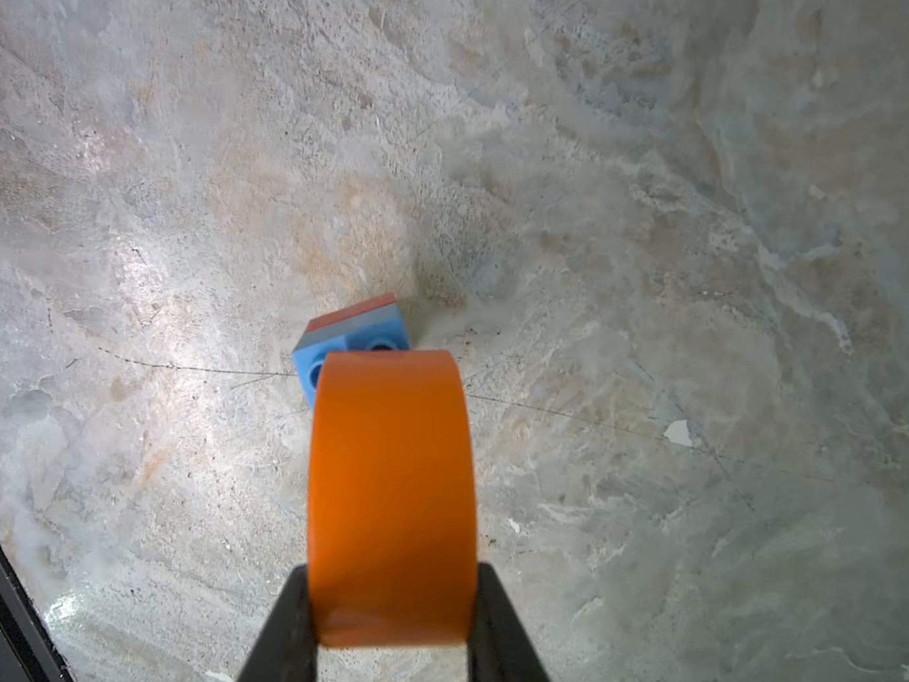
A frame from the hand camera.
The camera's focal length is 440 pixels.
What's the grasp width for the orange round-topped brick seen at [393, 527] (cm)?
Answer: about 3.0 centimetres
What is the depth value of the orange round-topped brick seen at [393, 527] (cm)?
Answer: about 7.9 centimetres
